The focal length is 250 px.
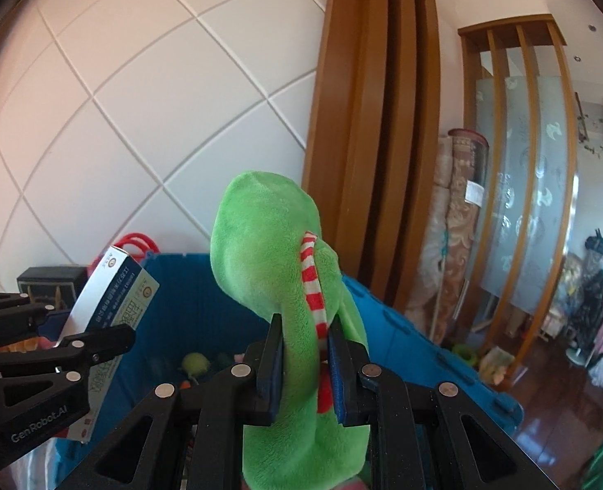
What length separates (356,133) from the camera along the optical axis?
0.676 meters

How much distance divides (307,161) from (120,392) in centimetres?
68.9

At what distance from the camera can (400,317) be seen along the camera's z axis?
324mm

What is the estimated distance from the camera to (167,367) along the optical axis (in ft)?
1.449

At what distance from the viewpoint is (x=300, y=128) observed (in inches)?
29.49

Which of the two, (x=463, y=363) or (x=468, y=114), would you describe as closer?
(x=463, y=363)

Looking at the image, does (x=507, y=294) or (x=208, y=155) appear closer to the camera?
(x=208, y=155)

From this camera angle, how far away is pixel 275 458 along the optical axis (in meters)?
0.072

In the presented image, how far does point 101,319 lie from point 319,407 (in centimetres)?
12.2

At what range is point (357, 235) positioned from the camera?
758 millimetres

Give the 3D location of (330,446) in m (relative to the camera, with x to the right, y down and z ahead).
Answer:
(0.012, 0.085, 0.082)

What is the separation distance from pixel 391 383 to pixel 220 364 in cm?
57.7

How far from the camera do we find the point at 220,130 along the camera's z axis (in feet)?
2.186

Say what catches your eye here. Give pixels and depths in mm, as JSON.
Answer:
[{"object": "white box", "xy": [114, 303], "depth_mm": 111}, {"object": "green plush toy", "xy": [270, 262], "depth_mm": 115}]

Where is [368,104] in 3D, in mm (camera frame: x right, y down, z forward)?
(195, -414, 647)

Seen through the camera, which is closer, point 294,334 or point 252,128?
point 294,334

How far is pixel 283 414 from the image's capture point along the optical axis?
0.079m

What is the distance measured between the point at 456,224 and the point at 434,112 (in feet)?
1.498
